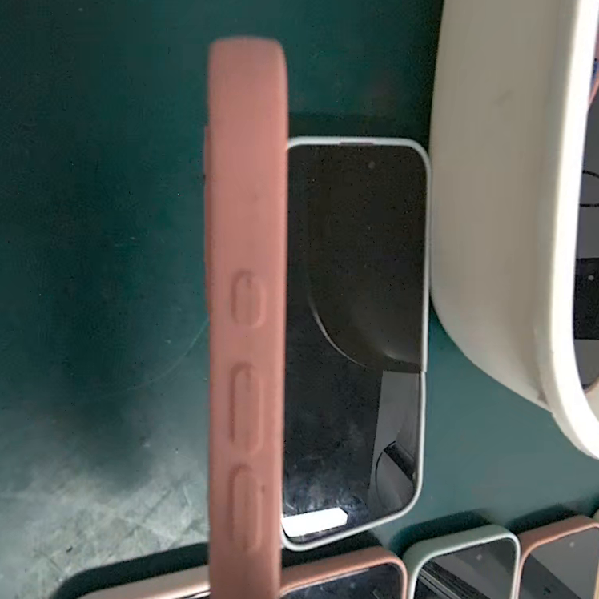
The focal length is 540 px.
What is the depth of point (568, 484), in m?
0.304
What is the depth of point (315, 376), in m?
0.208
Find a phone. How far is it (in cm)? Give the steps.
Location: (359, 182)
Edge pixels: (353, 533), (359, 139)
Span in the image = sqrt((359 - 353)**2 + (533 - 139)**2) = 394 px
Physical span ~ 15.0 cm
Depth = focal length * physical span / span in the image = 540 * 15.0 / 394 = 20.6 cm
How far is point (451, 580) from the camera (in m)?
0.257
